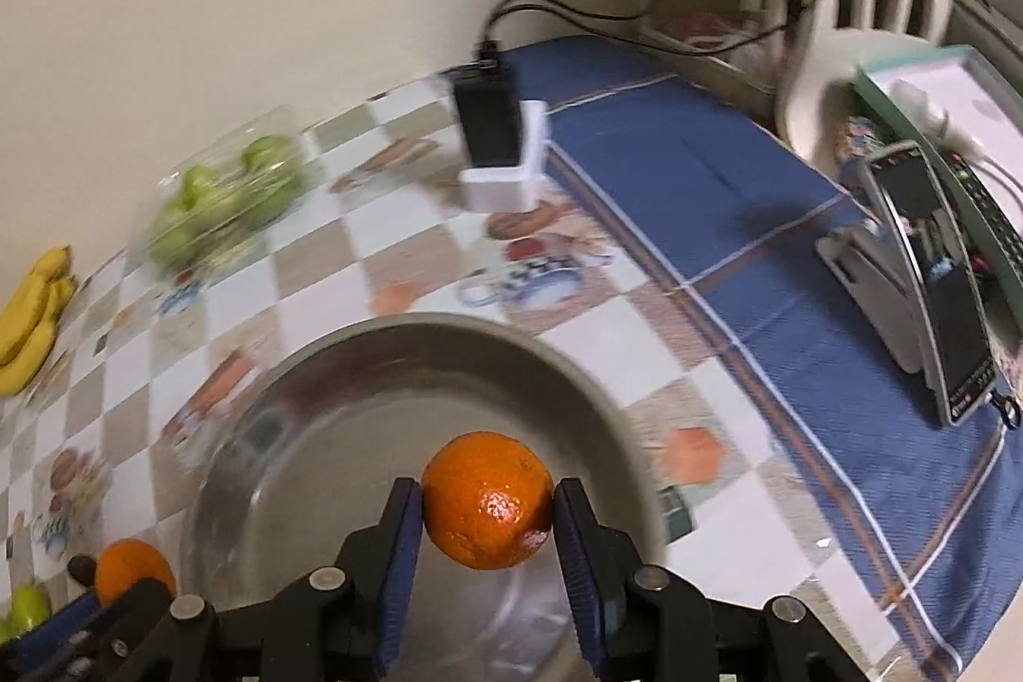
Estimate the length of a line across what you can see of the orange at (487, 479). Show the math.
Physical size ≈ 3.8 cm
Edges: (487, 431), (487, 568)
Apparent size = 568 − 431 = 137 px
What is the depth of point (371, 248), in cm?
32.3
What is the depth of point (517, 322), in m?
0.27
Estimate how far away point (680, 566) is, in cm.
18.4
